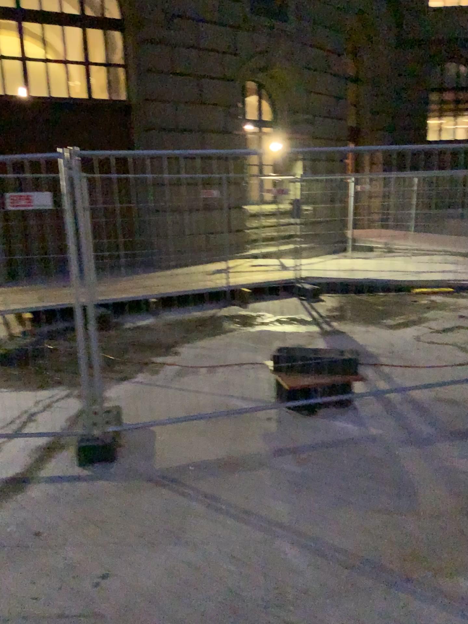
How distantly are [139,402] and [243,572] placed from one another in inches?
84.4

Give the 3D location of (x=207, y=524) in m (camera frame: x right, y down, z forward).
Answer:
(-0.13, 1.12, 2.64)

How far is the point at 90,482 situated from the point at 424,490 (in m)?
1.94

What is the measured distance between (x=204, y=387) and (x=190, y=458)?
1139 millimetres

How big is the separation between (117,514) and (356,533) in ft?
4.08

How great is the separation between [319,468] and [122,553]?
1282mm

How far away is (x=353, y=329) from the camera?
3.78 meters

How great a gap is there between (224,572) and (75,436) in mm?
1776

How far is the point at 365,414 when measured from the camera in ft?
12.8

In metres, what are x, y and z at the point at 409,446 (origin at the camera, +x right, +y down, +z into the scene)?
(1.17, 0.93, 3.42)

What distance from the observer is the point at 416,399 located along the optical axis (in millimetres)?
4176

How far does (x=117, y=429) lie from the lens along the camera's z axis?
3.80m

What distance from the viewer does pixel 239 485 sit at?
9.82 feet

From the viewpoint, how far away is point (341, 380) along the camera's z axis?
396cm

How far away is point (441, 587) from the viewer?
2.17 meters

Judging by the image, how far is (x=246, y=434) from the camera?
3.64m

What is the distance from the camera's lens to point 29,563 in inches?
94.6

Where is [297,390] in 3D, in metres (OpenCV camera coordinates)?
(0.50, 0.65, 3.98)
